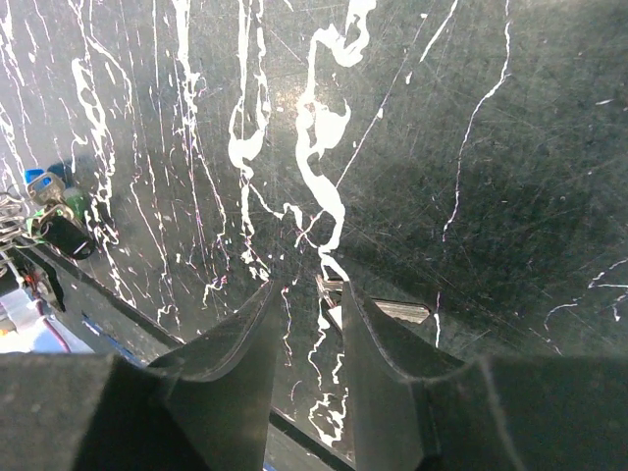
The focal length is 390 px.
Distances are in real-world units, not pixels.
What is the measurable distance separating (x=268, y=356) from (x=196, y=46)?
5.26 inches

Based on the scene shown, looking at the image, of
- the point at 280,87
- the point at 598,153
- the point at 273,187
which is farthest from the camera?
the point at 273,187

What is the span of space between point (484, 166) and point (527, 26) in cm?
3.8

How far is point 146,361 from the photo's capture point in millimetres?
394

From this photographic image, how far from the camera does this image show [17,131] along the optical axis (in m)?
0.321

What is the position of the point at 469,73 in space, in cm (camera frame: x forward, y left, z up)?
(10.9, -4.4, 4.7)

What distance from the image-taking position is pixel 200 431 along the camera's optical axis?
0.055 metres

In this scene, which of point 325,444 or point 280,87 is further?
point 325,444

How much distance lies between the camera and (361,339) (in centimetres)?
9.2

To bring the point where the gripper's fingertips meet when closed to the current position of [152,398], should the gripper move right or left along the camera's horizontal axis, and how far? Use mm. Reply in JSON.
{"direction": "left", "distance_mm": 16}

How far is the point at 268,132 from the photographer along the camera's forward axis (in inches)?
6.37

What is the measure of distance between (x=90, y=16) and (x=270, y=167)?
0.131m

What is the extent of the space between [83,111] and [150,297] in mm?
145

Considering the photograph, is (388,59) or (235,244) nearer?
(388,59)

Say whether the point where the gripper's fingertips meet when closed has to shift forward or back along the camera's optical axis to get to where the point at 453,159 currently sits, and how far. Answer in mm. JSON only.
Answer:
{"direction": "back", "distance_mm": 27}

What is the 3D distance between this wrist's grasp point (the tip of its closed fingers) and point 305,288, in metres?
0.043

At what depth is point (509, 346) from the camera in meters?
0.139

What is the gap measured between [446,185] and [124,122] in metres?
0.187

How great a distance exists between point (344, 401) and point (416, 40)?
181mm

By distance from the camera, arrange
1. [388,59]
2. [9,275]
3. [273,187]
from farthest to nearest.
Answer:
[9,275]
[273,187]
[388,59]

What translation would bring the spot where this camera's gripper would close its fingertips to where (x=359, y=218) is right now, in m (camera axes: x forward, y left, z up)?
(0.004, -0.019, 0.028)

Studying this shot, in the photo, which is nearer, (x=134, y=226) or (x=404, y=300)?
(x=404, y=300)

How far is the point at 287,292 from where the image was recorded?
0.662 ft

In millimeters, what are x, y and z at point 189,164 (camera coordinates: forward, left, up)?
(202, 66, 39)

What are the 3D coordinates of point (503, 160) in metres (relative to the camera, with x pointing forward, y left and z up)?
(0.113, -0.056, 0.023)

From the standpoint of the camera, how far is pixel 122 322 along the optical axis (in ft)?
1.269

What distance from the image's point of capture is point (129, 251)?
0.294m
